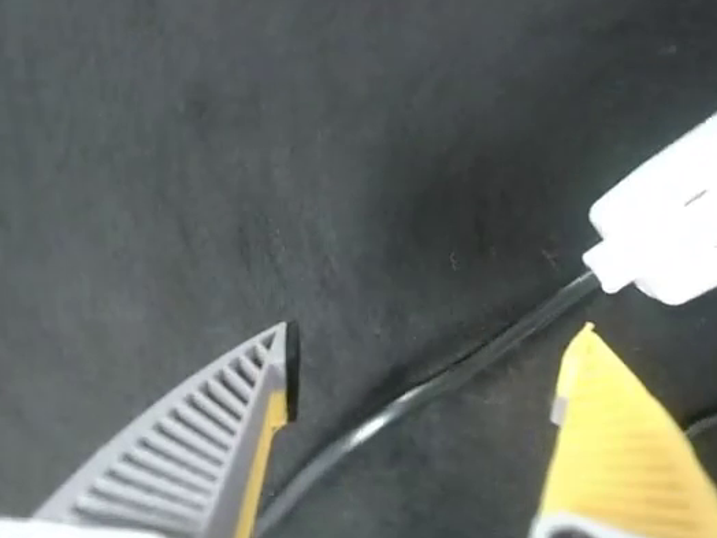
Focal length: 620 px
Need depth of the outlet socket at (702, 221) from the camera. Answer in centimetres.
14.4
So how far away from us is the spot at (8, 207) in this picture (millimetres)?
167
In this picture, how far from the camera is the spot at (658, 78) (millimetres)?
156
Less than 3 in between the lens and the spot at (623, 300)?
no
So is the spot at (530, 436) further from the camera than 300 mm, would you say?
no
